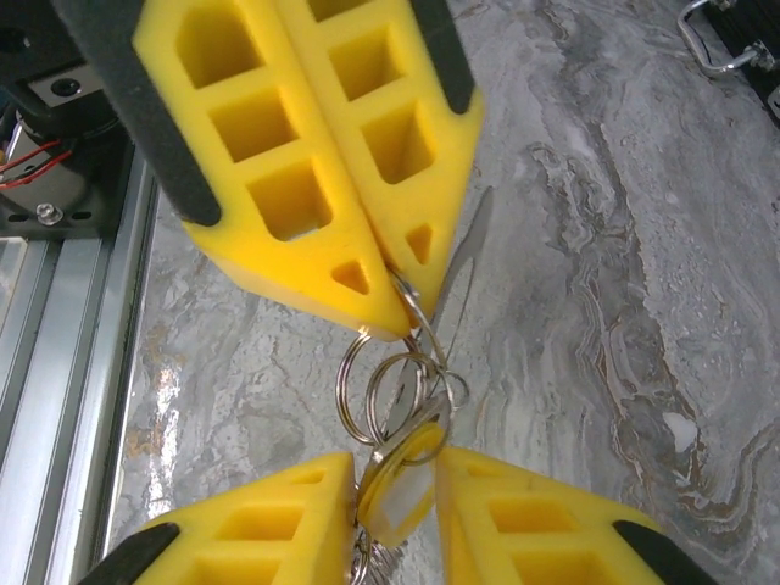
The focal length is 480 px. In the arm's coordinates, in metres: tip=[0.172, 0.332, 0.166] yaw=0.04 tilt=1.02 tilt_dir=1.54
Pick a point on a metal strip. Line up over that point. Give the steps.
Metal strip: at (33, 472)
Spot straight below the gripper: (397, 473)
Offset right in the picture ≈ -0.153 m
Offset up in the picture ≈ 0.031 m
Picture right, in the arm's axes = (cos(yaw), sin(yaw)) = (cos(0.04), sin(0.04)) = (0.999, 0.040)
Picture up, in the arm's axes = (-sin(yaw), cos(yaw)) = (-0.040, 0.999)
Move = offset right * picture right + offset up * picture up = -0.153 * (0.999, 0.040) + 0.031 * (-0.040, 0.999) = (-0.154, 0.025) m
New position = tip + move = (0.172, 0.332) + (-0.154, 0.025) = (0.018, 0.357) m
Distance to move = sqrt((-0.154)^2 + 0.025^2) = 0.156 m
Already lined up (within 0.02 m)? 0.156 >= 0.02, so no
